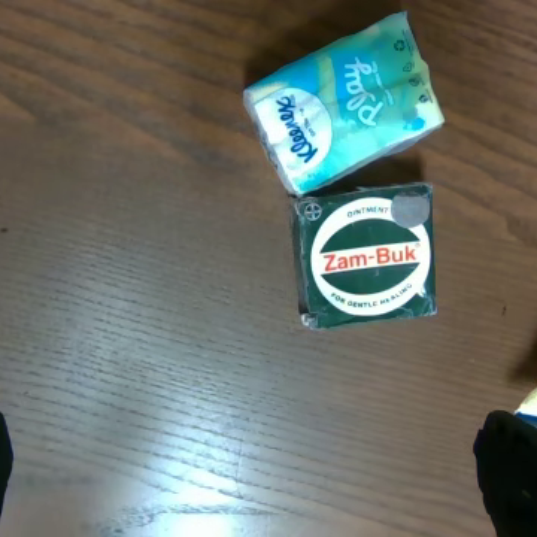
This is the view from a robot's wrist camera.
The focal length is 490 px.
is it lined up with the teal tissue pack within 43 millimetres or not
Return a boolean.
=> false
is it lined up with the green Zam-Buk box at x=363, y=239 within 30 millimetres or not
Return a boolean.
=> false
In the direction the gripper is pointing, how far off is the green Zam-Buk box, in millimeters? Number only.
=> 136
